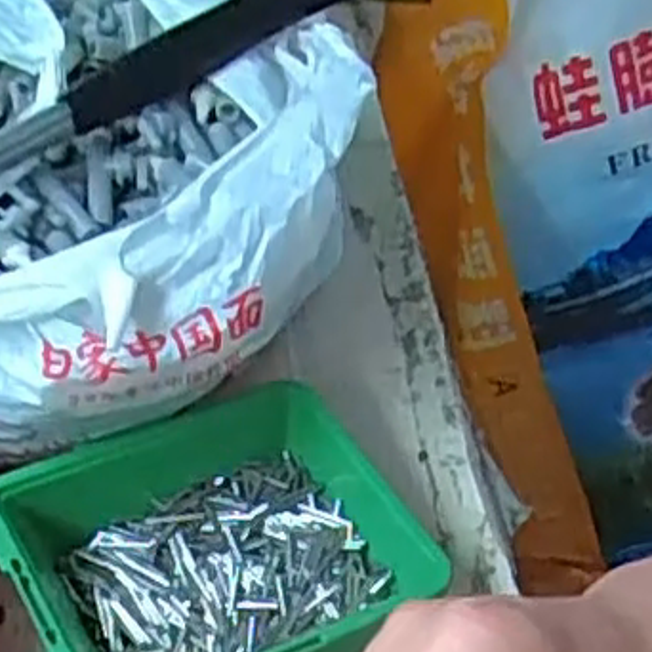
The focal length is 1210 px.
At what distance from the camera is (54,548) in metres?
0.421

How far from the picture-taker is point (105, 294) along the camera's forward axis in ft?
1.244

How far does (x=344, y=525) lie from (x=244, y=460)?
4.9 centimetres

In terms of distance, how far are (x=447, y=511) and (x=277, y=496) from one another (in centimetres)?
6.6

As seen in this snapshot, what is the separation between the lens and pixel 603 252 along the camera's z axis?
0.899 m

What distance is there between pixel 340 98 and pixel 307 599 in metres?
0.178

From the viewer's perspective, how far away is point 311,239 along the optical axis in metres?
0.416

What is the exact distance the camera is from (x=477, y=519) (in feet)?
1.470

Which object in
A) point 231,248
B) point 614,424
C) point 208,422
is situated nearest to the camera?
point 231,248

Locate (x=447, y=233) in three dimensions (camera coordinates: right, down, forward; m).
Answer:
(0.103, -0.078, 1.043)

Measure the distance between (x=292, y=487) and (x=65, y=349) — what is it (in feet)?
0.347

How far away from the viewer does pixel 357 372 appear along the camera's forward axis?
0.503 metres

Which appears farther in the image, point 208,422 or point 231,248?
point 208,422

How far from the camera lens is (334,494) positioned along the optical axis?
43.6cm

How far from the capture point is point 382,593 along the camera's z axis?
403 millimetres

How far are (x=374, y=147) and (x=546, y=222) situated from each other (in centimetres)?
29.8

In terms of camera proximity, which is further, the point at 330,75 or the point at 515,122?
the point at 515,122

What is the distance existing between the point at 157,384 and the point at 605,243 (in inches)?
22.53

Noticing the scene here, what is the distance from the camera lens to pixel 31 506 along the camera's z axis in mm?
413

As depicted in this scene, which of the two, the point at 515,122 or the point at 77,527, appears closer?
the point at 77,527

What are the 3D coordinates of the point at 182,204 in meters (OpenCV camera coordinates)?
(-0.047, -0.039, 0.402)

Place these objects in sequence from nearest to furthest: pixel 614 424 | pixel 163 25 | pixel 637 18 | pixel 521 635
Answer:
pixel 521 635, pixel 163 25, pixel 637 18, pixel 614 424

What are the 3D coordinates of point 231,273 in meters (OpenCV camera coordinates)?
(-0.031, -0.017, 0.395)
